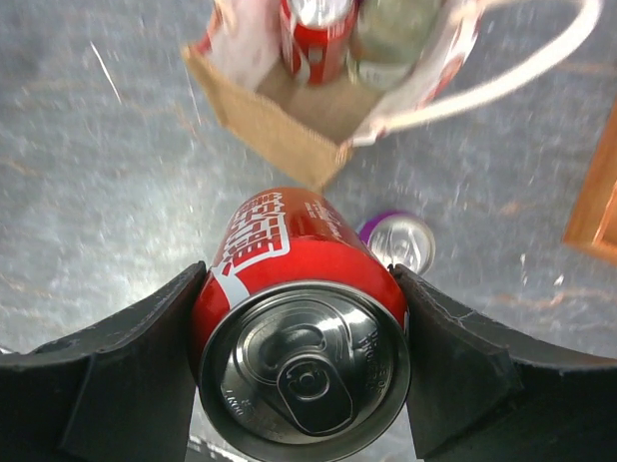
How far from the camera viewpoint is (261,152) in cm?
41.3

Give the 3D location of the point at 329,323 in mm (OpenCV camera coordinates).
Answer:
(5, 23, 96)

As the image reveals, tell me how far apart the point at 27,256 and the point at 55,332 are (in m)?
0.086

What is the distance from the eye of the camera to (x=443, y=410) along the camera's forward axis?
0.057m

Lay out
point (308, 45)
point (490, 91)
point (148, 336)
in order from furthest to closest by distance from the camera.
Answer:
1. point (308, 45)
2. point (490, 91)
3. point (148, 336)

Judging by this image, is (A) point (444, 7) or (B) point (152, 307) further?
(A) point (444, 7)

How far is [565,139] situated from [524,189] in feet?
0.237

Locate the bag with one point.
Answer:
[287, 133]

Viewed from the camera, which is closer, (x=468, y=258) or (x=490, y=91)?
(x=490, y=91)

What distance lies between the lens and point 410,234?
30.7 cm

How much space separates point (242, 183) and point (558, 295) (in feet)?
1.202

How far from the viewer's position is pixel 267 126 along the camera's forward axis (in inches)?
12.95

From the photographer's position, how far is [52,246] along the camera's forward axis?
1.342 feet

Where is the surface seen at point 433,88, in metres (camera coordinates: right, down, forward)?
(0.093, -0.106, 0.289)

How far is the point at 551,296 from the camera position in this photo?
42.5 cm

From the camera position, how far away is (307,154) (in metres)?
0.310

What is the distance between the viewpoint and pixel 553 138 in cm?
42.7

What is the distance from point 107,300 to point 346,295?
0.391 metres
